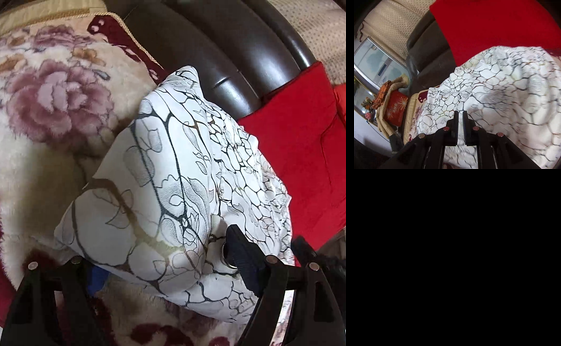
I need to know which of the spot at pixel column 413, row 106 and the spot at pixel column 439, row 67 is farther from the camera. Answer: The more distant is the spot at pixel column 413, row 106.
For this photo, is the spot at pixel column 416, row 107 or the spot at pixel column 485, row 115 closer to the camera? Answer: The spot at pixel column 485, row 115 sits closer.
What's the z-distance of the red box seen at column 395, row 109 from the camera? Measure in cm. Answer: Estimated at 48.1 centimetres.
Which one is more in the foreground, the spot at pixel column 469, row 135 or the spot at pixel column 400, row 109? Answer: The spot at pixel column 469, row 135 is in front.
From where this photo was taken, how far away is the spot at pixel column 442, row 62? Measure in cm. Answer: It's roughly 43.0 centimetres from the lens.
